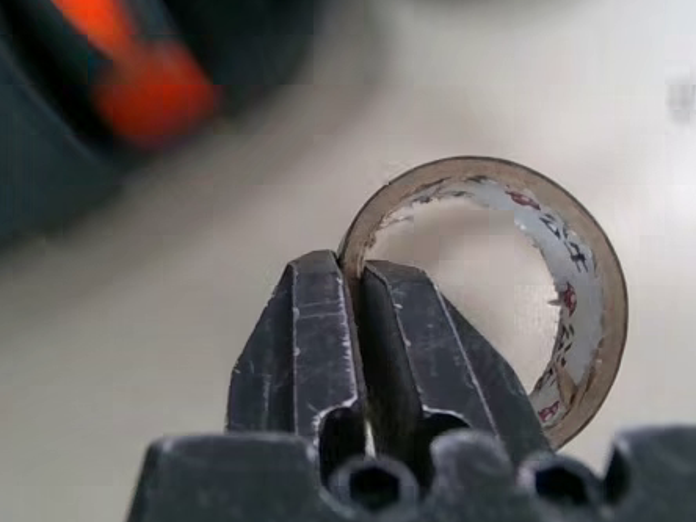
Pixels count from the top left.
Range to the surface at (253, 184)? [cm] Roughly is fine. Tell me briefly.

Looks like 13 centimeters.

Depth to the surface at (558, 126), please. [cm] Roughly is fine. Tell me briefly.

About 13 centimeters from the camera.

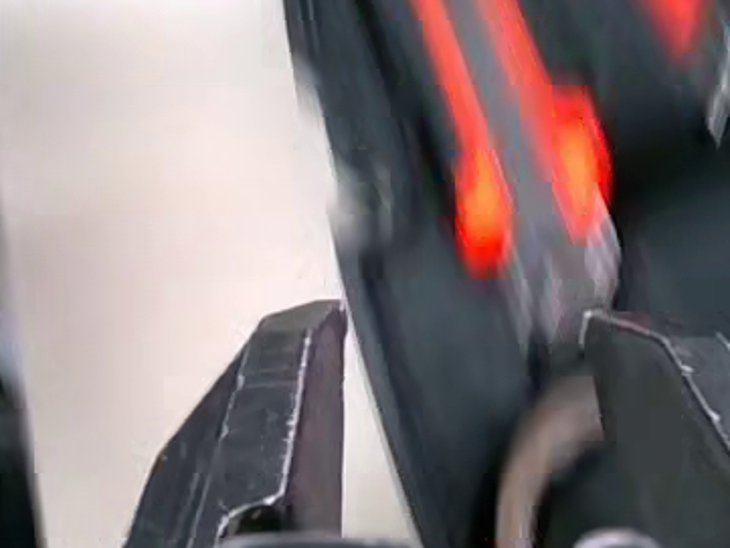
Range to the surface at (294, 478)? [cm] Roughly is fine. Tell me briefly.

Looks like 6 centimeters.

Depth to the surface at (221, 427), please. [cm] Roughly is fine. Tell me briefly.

About 6 centimeters from the camera.

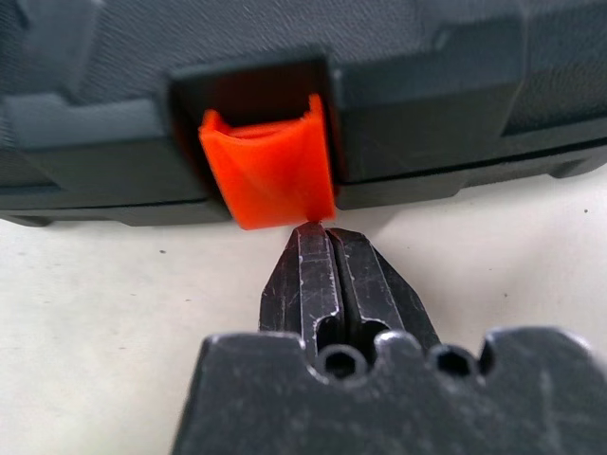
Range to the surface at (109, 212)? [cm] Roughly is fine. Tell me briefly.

Looks like 10 centimeters.

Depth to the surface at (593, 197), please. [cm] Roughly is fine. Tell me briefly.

About 10 centimeters from the camera.

